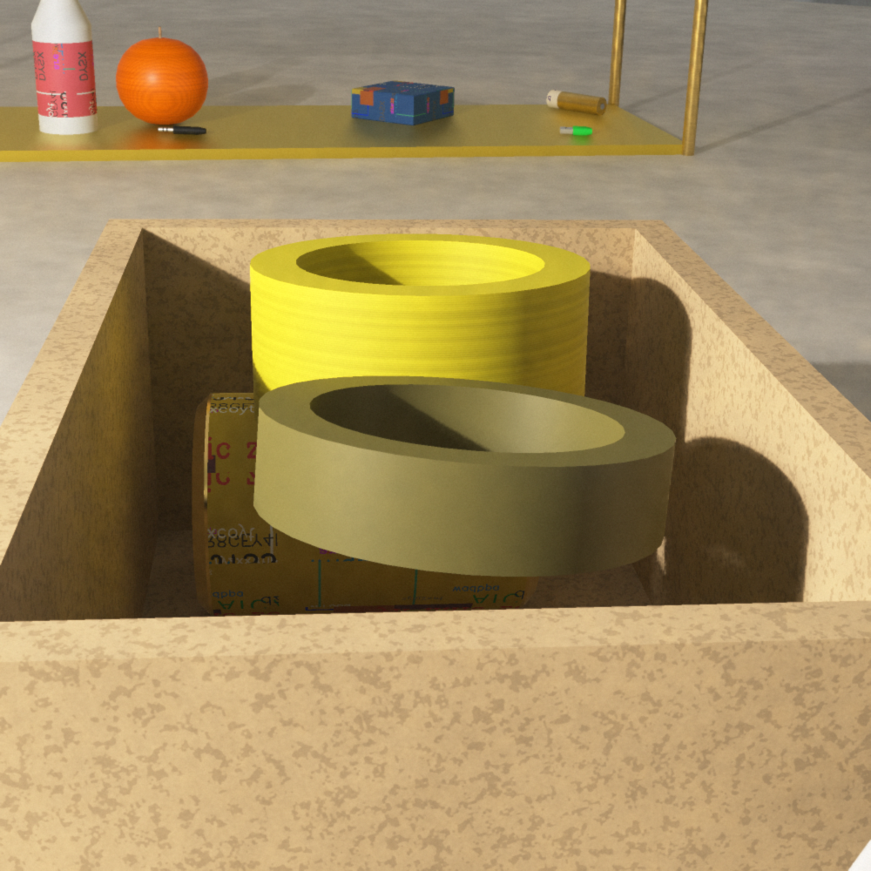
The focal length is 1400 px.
What's farther from the viewpoint: pixel (335, 154) or pixel (835, 536)? Tell me briefly. -> Farther: pixel (335, 154)
What's the depth of pixel (169, 612) in this frame? Tell me briefly. -> Roughly 47.2 cm.
Identify the one closer to the camera: pixel (186, 213) or pixel (225, 513). Tell me briefly. -> Closer: pixel (225, 513)
Tell which is farther away: pixel (461, 699) or pixel (65, 85). Answer in a sentence. -> It's pixel (65, 85).
Kindly provide the distance between pixel (461, 699) and pixel (65, 85). Tell me briefly. -> roughly 111.4 cm
